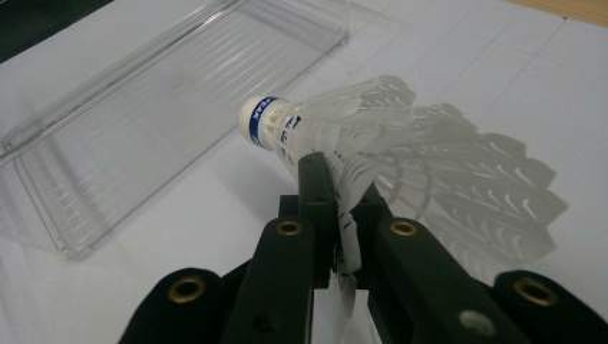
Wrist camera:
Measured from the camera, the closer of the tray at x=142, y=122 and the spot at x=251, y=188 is the spot at x=251, y=188.
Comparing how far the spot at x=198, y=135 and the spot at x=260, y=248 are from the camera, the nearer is the spot at x=260, y=248.
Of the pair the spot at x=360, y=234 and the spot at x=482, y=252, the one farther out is the spot at x=482, y=252.
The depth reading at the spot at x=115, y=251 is 7 inches.
